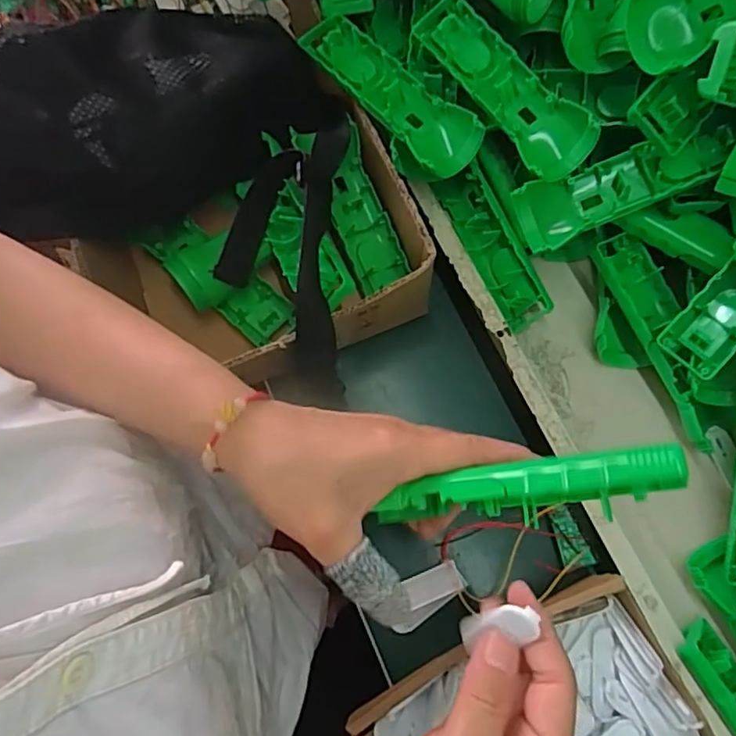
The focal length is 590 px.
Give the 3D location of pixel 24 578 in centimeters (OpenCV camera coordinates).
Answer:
(-11.4, 7.1, 21.2)

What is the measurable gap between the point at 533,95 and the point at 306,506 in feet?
1.032

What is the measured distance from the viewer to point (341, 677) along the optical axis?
0.495 meters

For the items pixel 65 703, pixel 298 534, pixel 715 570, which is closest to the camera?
pixel 65 703

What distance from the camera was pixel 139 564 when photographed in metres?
0.259

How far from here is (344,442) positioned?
27.8cm

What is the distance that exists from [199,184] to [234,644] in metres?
0.311

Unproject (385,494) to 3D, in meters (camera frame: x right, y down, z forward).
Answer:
(0.009, 0.060, 0.282)

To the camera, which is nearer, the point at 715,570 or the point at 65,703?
the point at 65,703

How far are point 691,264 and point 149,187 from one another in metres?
0.376

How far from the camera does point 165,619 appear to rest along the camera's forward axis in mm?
258

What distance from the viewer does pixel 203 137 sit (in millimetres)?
418

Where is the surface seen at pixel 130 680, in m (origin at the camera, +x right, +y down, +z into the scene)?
(-0.089, 0.119, 0.237)

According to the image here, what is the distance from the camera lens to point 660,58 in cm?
32.3

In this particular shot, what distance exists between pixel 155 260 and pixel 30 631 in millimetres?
311

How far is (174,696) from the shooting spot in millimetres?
253

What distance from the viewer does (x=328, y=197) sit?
0.402m

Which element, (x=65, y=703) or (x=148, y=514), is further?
(x=148, y=514)

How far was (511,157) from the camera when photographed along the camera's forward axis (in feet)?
1.414

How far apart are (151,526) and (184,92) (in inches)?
11.26

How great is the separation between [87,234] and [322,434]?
0.243 meters

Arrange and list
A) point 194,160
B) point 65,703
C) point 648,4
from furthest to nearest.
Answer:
point 194,160 > point 648,4 > point 65,703

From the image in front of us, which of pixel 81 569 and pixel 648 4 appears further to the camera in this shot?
pixel 648 4
